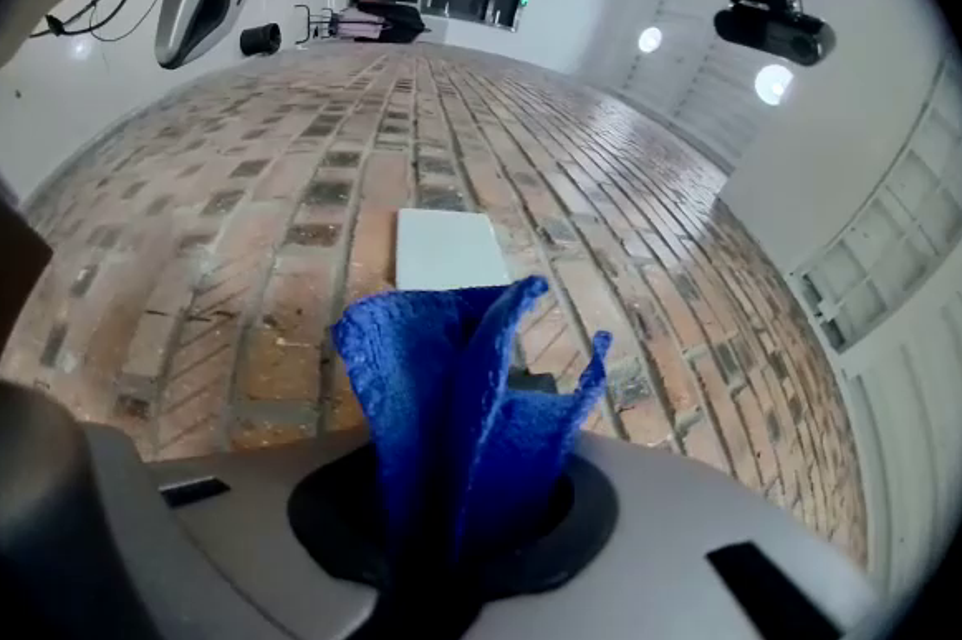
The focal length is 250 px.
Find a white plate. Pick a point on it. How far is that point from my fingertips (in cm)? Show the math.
Where the fingertips would meet: at (451, 408), depth ≈ 10.7 cm
White plate: at (447, 250), depth ≈ 20.3 cm
Forward = object depth − fingertip depth = 20.3 − 10.7 = 9.6 cm
Right of the fingertips ≈ -0.9 cm
Down from the fingertips ≈ -8.7 cm
Straight-line distance = √(forward² + right² + down²) = √(9.6² + (-0.9)² + (-8.7)²) = 13.0 cm
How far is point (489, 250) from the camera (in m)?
0.21
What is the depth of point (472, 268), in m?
0.20
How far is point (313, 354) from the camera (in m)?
0.14
